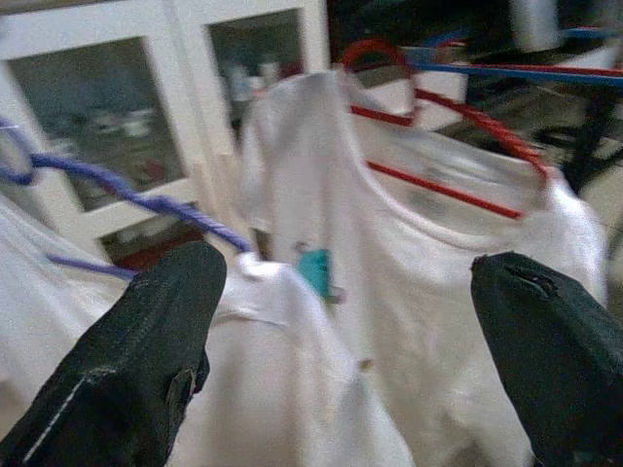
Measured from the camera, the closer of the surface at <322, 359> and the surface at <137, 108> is the surface at <322, 359>.
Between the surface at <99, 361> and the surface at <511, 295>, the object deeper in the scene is the surface at <511, 295>.
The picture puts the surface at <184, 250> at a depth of 91 millimetres.
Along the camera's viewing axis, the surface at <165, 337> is 70 millimetres out.
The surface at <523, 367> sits 83 millimetres from the camera.
